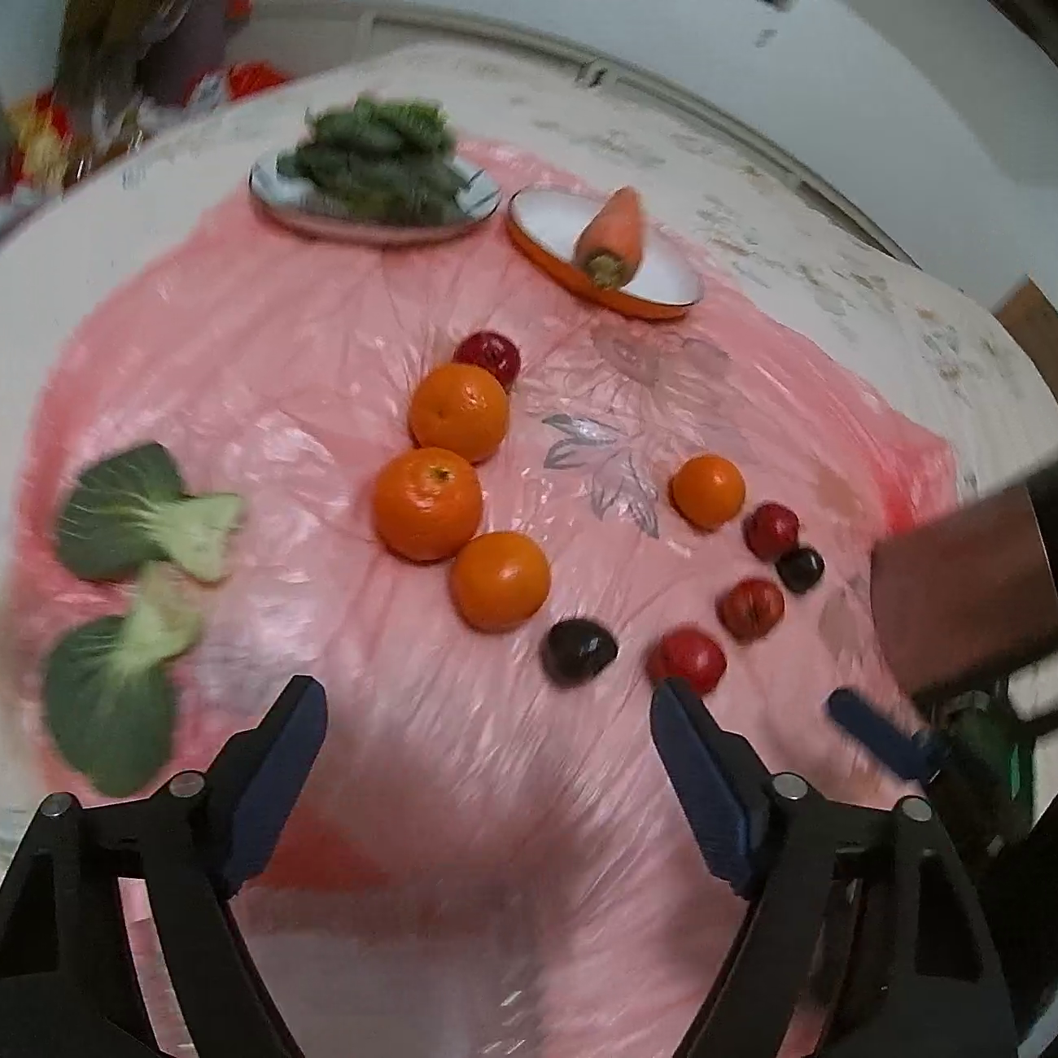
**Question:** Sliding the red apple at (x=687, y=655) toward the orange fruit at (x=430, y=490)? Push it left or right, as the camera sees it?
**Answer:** left

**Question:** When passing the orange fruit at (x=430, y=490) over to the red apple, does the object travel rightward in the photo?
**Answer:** yes

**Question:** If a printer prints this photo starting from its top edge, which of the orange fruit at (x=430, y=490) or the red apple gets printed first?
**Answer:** the orange fruit

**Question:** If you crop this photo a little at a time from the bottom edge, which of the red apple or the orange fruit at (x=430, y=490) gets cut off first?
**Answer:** the red apple

